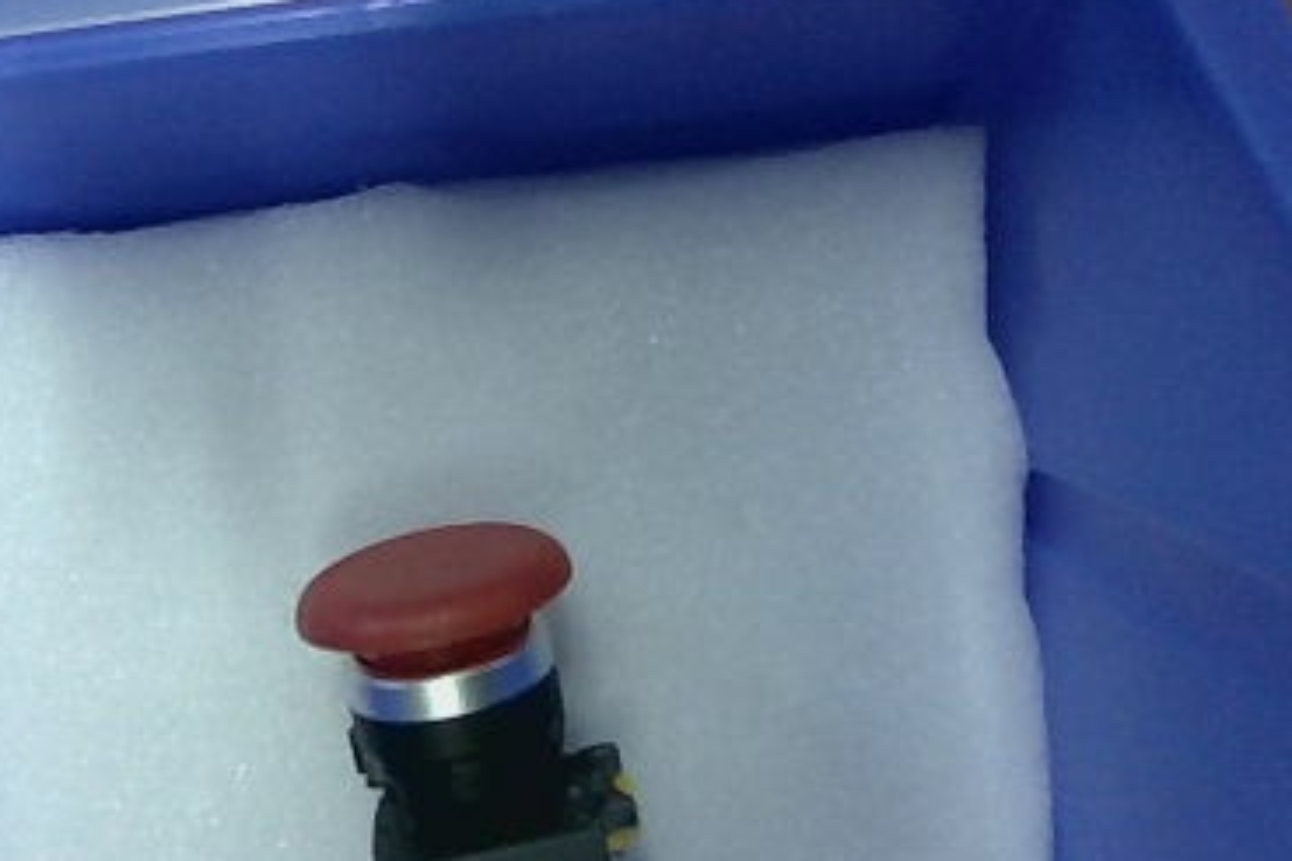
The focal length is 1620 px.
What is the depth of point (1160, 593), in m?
0.20
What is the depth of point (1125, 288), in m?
0.20
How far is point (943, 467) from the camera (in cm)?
23.9
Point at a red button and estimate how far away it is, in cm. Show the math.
Position in the image: (435, 600)
Endpoints: (299, 630), (572, 571)
Apparent span = √((572 - 299)² + (630 - 571)²) = 279 px
Real span ≈ 3.7 cm
Distance from the camera = focal length · real span / apparent span = 1620 · 3.7 / 279 = 21.5 cm
